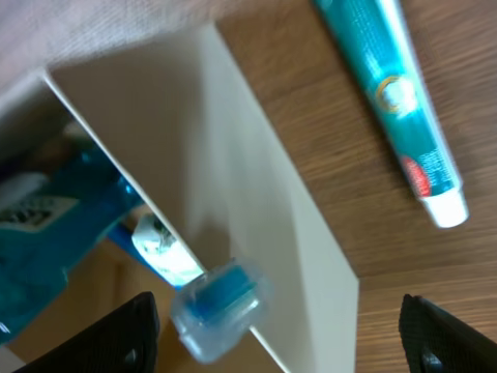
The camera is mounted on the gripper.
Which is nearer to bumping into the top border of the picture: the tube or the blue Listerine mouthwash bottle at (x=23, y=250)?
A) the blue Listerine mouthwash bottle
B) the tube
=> B)
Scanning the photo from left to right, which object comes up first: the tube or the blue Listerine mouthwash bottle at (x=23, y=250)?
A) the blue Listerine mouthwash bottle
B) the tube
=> A)
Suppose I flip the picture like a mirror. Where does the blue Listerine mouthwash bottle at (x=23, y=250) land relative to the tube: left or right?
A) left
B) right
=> B)
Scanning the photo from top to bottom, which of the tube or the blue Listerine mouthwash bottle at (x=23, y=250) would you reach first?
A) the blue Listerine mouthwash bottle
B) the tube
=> B)
